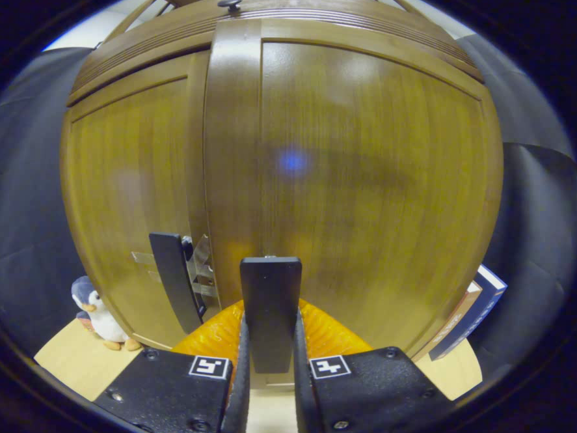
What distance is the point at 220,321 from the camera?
0.10 meters

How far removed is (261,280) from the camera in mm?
105

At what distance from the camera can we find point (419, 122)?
129mm

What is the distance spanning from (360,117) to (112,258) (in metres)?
0.32

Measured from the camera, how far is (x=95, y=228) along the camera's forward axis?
0.583 ft

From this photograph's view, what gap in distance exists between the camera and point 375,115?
5.08 inches

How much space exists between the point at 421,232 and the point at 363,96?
0.14 meters

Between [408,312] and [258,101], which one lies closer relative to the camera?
[258,101]

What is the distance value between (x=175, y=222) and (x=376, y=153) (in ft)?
0.60

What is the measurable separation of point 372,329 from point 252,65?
31.6 cm

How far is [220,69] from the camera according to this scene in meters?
0.12

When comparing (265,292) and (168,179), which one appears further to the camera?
(168,179)

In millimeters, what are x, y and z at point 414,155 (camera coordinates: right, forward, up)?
(102, 137, 55)

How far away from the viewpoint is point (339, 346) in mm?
77

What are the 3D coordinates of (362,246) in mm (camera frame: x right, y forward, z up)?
(61, 161, -27)

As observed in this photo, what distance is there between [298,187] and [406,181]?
0.287 feet

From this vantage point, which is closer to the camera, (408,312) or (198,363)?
(198,363)

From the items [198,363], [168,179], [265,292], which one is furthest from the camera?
[168,179]

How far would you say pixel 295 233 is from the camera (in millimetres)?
156

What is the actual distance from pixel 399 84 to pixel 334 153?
0.10 meters

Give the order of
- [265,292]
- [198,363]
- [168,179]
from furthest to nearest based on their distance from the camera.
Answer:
[168,179] → [265,292] → [198,363]

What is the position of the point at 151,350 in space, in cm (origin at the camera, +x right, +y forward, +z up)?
(-5.5, 5.4, -6.4)

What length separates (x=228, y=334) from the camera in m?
0.09
